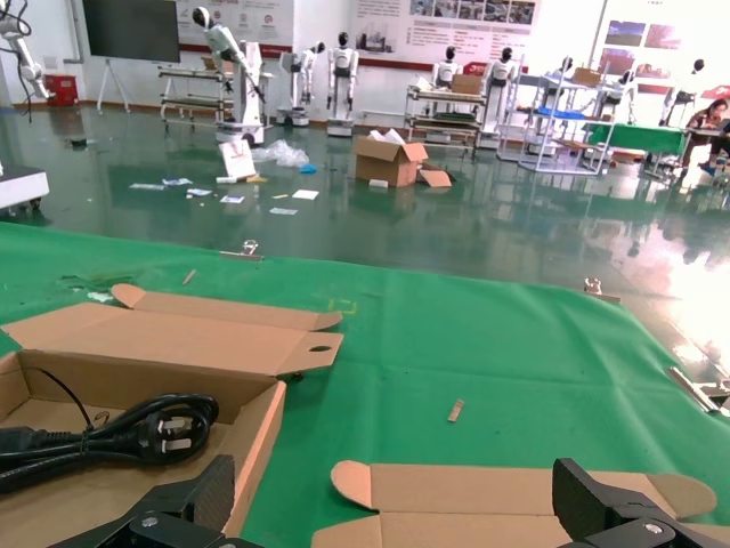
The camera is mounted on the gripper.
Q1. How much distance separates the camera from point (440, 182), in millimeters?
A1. ~4382mm

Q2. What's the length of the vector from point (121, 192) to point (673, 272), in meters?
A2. ~3.978m

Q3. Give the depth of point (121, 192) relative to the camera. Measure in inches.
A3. ~132.5in

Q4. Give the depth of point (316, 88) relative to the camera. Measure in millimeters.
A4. ~5885mm

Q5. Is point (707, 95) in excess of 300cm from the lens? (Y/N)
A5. Y

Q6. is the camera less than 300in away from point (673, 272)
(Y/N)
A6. Y

